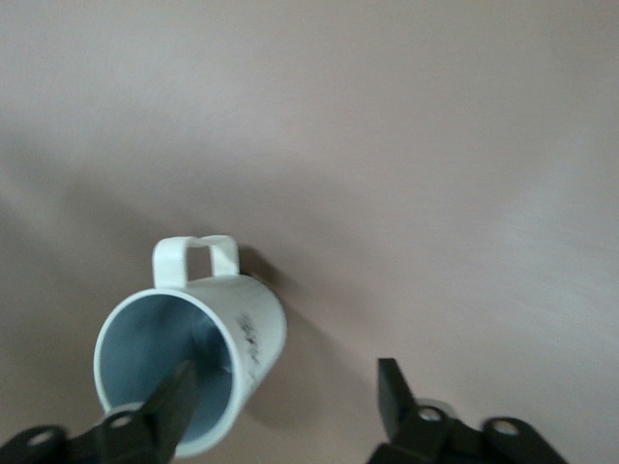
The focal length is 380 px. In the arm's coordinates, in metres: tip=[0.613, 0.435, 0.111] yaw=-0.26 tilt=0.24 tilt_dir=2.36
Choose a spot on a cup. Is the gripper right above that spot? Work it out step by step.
Cup: at (220, 321)
Where the gripper would land: (324, 319)
Error right in the picture ~ -0.032 m
Error up in the picture ~ 0.020 m
Picture right, in the arm's axes = (cos(yaw), sin(yaw)) = (cos(-0.26), sin(-0.26)) = (0.966, -0.257)
Picture up, in the arm's axes = (-sin(yaw), cos(yaw)) = (0.257, 0.966)
Move = error right * picture right + error up * picture up = -0.032 * (0.966, -0.257) + 0.020 * (0.257, 0.966) = (-0.026, 0.028) m
New position = tip + move = (0.613, 0.435) + (-0.026, 0.028) = (0.587, 0.463) m
Distance to move = sqrt((-0.026)**2 + 0.028**2) = 0.038 m
Lined up (within 0.02 m)? 0.038 >= 0.02, so no
